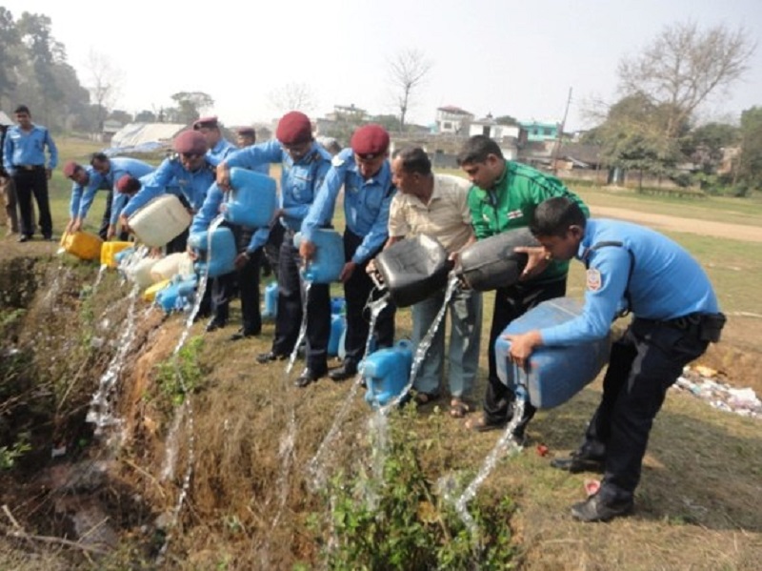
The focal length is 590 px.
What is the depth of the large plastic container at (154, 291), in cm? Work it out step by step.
Endpoints: (166, 279), (144, 301)
Real size ≈ 31.6 cm
Apparent size = sqrt((166 - 144)^2 + (301 - 279)^2) = 31 px
Distance = focal length * real size / apparent size = 590 * 31.6 / 31 = 601.4 cm
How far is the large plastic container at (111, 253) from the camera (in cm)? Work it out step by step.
Endpoints: (101, 246), (132, 246)
Real size ≈ 36.5 cm
Apparent size = 132 - 101 = 31 px
Distance = focal length * real size / apparent size = 590 * 36.5 / 31 = 694.7 cm
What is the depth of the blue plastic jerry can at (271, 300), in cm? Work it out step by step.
Endpoints: (272, 280), (268, 319)
Real size ≈ 37.3 cm
Apparent size = sqrt((272 - 268)^2 + (319 - 280)^2) = 39 px
Distance = focal length * real size / apparent size = 590 * 37.3 / 39 = 564.3 cm
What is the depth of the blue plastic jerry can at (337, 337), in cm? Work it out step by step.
Endpoints: (339, 313), (334, 356)
Real size ≈ 35.6 cm
Apparent size = sqrt((339 - 334)^2 + (356 - 313)^2) = 43 px
Distance = focal length * real size / apparent size = 590 * 35.6 / 43 = 488.5 cm
